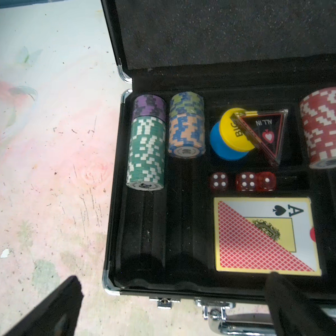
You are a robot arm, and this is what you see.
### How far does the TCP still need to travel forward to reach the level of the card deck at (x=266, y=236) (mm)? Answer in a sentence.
Measured along the approach axis, the fingertips are short of the card deck at (x=266, y=236) by 70mm.

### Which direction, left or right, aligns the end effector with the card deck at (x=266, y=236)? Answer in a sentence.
From the hand's current position, the card deck at (x=266, y=236) is to the right.

